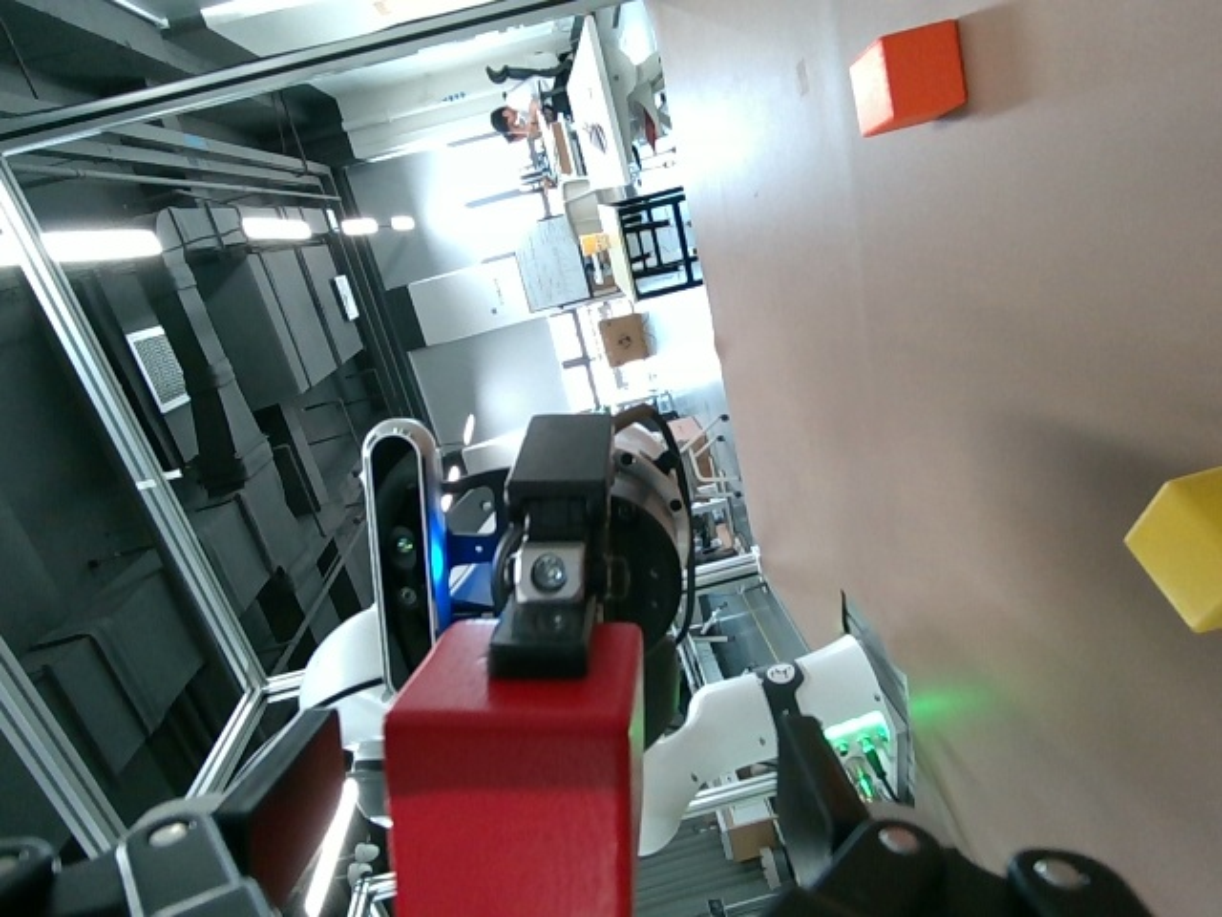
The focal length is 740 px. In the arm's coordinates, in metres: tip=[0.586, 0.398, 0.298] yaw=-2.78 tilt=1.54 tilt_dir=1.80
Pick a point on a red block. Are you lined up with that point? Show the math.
Red block: pixel (518, 784)
Where the gripper would land if lowered vertically: (567, 730)
Error right in the image ≈ 0.009 m (measured in the arm's xy plane; from this camera angle, the point appears left of the landing spot)
Error up in the image ≈ 0.000 m
Image right, in the arm's axes = (cos(yaw), sin(yaw)) = (cos(-2.78), sin(-2.78)) = (-0.935, -0.354)
Image up, in the arm's axes = (-sin(yaw), cos(yaw)) = (0.354, -0.935)
Move = error right × image right + error up × image up = 0.009 × (-0.935, -0.354) + 0.000 × (0.354, -0.935) = (-0.008, -0.003) m
Target = tip + move = (0.586, 0.398) + (-0.008, -0.003) = (0.578, 0.395) m
Distance to move = √((-0.008)² + (-0.003)²) = 0.009 m
Lined up (within 0.02 m)? 0.009 < 0.02, so yes
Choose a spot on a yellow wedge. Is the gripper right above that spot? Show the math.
Yellow wedge: pixel (1182, 545)
Where the gripper would land if lowered vertically: (567, 730)
Error right in the image ≈ 0.035 m
Error up in the image ≈ -0.133 m (measured in the arm's xy plane; from this camera angle, the point appears above the landing spot)
Image right, in the arm's axes = (cos(yaw), sin(yaw)) = (cos(-2.78), sin(-2.78)) = (-0.935, -0.354)
Image up, in the arm's axes = (-sin(yaw), cos(yaw)) = (0.354, -0.935)
Move = error right × image right + error up × image up = 0.035 × (-0.935, -0.354) + (-0.133) × (0.354, -0.935) = (-0.080, 0.112) m
Target = tip + move = (0.586, 0.398) + (-0.080, 0.112) = (0.506, 0.510) m
Distance to move = √((-0.080)² + 0.112²) = 0.138 m
Lined up (within 0.02 m)? 0.138 ≥ 0.02, so no
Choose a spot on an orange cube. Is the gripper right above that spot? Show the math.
Orange cube: pixel (907, 79)
Where the gripper would land if lowered vertically: (567, 730)
Error right in the image ≈ -0.239 m (measured in the arm's xy plane; from this camera angle, the point appears right of the landing spot)
Error up in the image ≈ -0.272 m (measured in the arm's xy plane; from this camera angle, the point appears above the landing spot)
Image right, in the arm's axes = (cos(yaw), sin(yaw)) = (cos(-2.78), sin(-2.78)) = (-0.935, -0.354)
Image up, in the arm's axes = (-sin(yaw), cos(yaw)) = (0.354, -0.935)
Move = error right × image right + error up × image up = -0.239 × (-0.935, -0.354) + (-0.272) × (0.354, -0.935) = (0.127, 0.339) m
Target = tip + move = (0.586, 0.398) + (0.127, 0.339) = (0.713, 0.737) m
Distance to move = √(0.127² + 0.339²) = 0.362 m
Lined up (within 0.02 m)? 0.362 ≥ 0.02, so no
